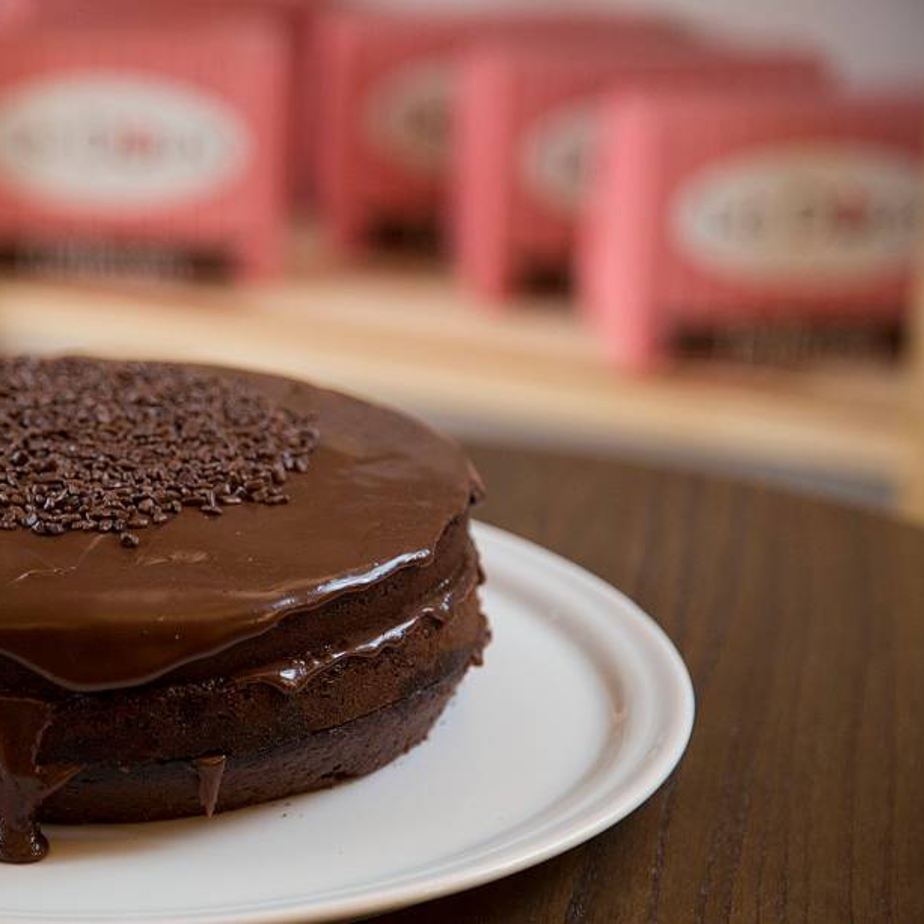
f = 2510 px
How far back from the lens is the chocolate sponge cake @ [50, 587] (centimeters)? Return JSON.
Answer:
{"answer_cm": 62.5}
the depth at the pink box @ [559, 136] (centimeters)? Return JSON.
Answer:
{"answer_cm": 125.2}
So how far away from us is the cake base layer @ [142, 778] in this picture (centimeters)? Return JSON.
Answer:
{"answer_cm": 64.0}
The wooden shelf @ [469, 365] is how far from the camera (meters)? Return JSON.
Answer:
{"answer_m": 1.265}
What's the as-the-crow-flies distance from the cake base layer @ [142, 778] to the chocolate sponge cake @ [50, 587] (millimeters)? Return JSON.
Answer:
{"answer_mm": 56}
